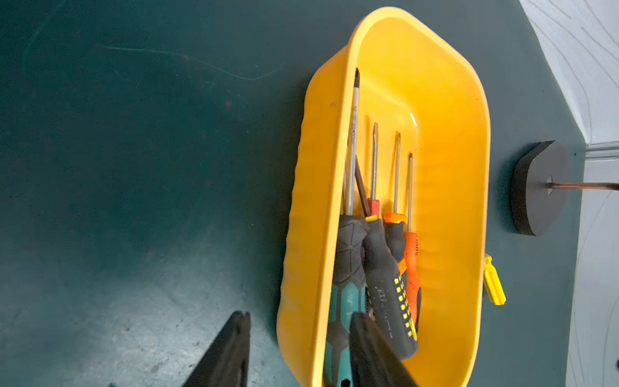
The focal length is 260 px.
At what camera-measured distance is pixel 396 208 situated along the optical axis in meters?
0.24

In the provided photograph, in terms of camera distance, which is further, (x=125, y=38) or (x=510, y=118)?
(x=510, y=118)

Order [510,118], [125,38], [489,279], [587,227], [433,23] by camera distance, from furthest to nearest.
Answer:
1. [587,227]
2. [510,118]
3. [489,279]
4. [433,23]
5. [125,38]

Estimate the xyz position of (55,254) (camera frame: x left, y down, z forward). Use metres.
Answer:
(0.119, 0.027, 0.119)

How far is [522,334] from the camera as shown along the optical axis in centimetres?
41.4

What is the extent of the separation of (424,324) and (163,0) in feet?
0.94

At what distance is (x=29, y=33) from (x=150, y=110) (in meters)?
0.06

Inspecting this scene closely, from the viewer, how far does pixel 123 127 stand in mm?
132

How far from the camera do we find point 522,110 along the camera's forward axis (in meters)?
0.42

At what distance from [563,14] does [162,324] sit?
69.5 cm

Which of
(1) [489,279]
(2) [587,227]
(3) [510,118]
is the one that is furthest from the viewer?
(2) [587,227]

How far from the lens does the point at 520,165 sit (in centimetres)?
40.0

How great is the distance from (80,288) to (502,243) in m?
0.46

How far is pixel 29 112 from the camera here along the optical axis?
11.2cm

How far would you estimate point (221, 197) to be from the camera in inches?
6.32

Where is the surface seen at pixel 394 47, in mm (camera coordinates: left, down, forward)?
(-60, -97, 183)

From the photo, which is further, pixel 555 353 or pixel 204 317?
pixel 555 353

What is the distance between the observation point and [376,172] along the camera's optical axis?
0.23m

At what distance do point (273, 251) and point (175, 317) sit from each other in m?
0.07

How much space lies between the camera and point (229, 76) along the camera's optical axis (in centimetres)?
16.2

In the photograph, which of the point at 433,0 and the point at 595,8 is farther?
the point at 595,8

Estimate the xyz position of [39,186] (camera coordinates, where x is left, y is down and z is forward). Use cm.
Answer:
(12.4, -0.3, 11.5)

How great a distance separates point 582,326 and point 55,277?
88.1 centimetres
